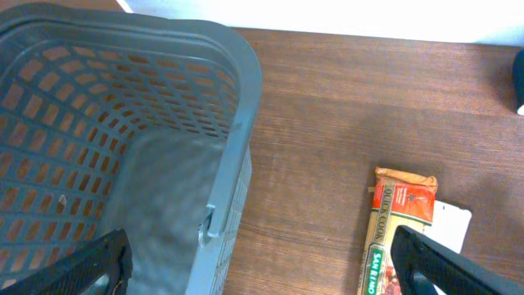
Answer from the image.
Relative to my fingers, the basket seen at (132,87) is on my left.
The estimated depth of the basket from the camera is 0.359 meters.
